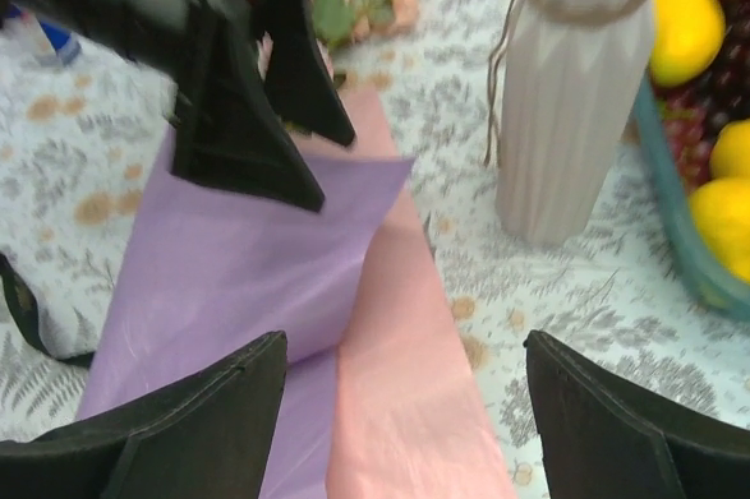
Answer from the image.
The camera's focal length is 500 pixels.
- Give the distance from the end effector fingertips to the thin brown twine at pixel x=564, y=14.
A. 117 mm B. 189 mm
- B
